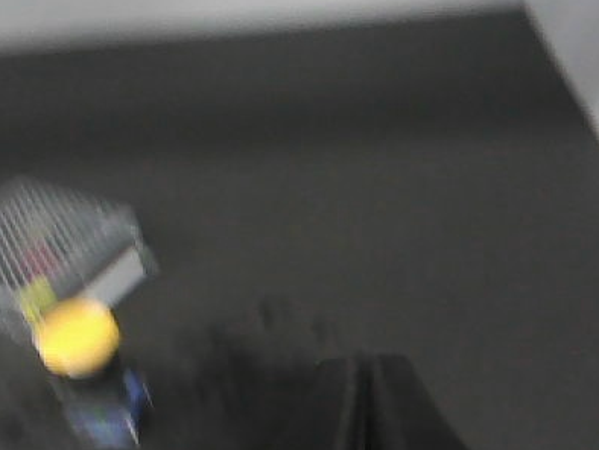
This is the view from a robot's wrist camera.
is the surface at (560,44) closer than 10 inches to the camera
no
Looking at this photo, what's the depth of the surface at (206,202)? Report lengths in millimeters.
599
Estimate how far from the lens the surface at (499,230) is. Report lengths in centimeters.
52.8
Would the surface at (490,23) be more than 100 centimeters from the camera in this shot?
no
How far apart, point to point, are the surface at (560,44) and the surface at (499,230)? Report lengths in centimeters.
28.3
